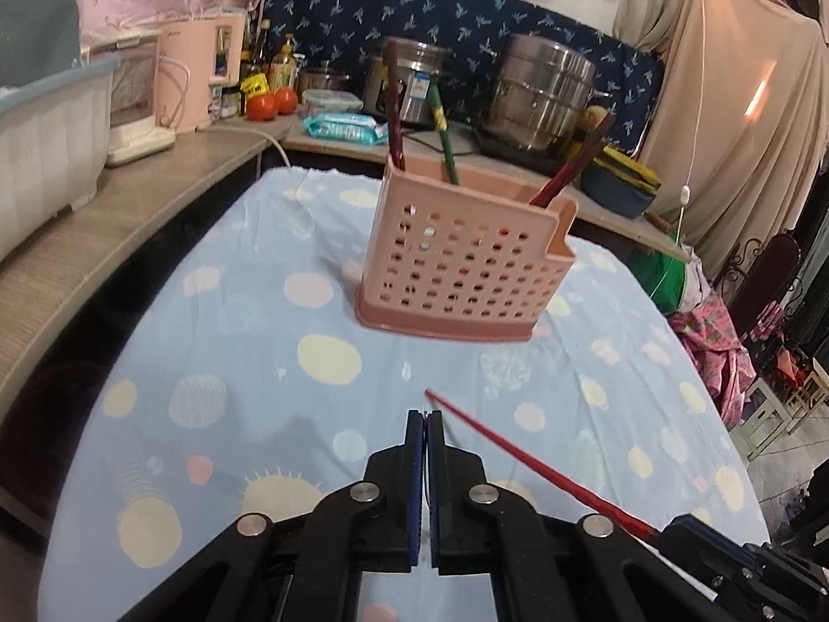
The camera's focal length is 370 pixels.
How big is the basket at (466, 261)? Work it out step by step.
Actual size ≈ 16.0 cm
Opposite edges: (451, 339), (490, 171)
Size in the image = √((490 - 451)² + (339 - 171)²) = 172 px
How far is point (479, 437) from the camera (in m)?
0.273
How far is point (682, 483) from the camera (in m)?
0.278
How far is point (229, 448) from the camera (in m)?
0.208
